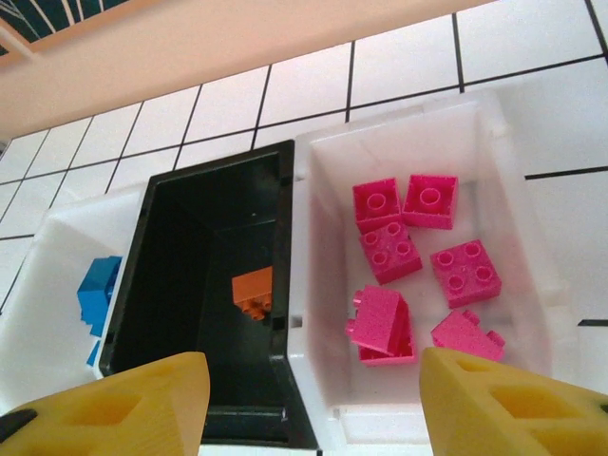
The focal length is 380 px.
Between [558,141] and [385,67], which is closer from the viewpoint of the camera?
[558,141]

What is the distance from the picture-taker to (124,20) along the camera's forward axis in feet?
1.374

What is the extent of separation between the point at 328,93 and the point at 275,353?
278mm

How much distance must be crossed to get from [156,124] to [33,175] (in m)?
0.225

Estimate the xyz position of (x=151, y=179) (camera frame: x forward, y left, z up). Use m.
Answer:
(0.284, 0.115, 0.040)

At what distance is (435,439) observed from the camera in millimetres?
83

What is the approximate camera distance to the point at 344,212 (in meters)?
0.287

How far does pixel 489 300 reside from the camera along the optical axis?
227 millimetres

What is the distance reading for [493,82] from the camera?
303mm

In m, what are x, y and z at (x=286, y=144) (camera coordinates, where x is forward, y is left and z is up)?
(0.247, 0.011, 0.057)

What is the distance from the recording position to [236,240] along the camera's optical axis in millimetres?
324

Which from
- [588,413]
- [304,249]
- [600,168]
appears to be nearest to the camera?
[588,413]

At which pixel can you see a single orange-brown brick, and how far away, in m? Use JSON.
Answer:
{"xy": [255, 290], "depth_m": 0.256}

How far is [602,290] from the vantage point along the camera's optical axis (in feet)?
0.689

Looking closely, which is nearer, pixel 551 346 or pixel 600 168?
pixel 551 346

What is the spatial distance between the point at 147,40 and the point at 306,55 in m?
0.190

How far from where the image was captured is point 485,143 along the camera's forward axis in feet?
0.677

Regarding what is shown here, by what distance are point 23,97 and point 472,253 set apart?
2.113 ft
